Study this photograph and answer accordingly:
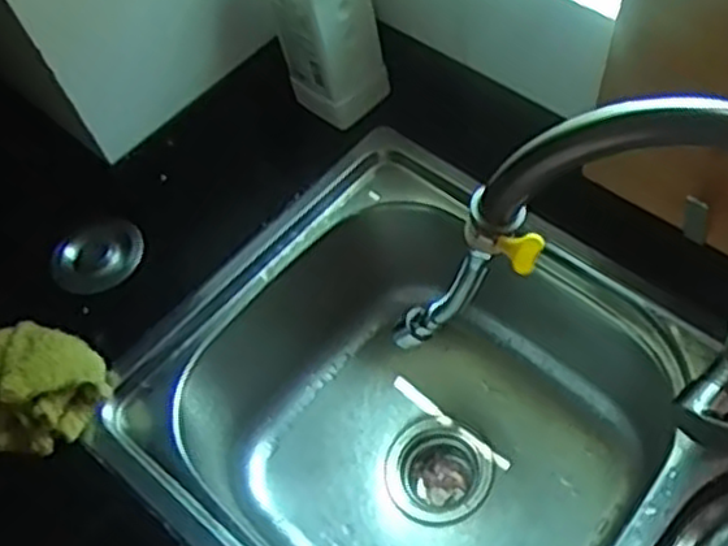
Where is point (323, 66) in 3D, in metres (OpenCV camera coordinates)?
(-0.040, -0.204, 0.851)

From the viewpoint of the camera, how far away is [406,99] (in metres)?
0.923

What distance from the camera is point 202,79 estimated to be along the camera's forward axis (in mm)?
881

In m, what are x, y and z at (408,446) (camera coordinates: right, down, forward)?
(0.050, 0.185, 0.943)

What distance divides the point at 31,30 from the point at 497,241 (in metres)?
0.461

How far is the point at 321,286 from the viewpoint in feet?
2.896

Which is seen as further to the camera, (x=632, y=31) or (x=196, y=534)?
(x=196, y=534)

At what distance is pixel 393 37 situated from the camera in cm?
86.9

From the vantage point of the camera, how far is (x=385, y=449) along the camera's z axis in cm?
94.4

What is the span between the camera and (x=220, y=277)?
84.6cm

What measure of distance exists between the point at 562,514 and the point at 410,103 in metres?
0.451

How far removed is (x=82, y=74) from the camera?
0.783m

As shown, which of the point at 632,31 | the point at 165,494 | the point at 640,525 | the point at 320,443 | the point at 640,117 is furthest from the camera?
the point at 320,443

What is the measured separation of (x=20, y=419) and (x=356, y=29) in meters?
0.459

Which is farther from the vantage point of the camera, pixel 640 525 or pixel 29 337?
pixel 29 337

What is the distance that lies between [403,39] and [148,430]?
45.2cm

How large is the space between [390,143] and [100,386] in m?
0.364

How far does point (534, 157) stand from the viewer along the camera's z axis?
44.5 cm

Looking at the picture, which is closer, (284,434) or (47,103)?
(47,103)

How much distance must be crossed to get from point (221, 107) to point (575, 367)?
0.461m

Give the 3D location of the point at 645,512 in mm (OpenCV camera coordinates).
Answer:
(222, 189, 676)

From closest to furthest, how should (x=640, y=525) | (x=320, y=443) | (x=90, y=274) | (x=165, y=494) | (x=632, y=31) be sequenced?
(x=632, y=31)
(x=640, y=525)
(x=165, y=494)
(x=90, y=274)
(x=320, y=443)

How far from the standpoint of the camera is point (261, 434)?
37.30 inches
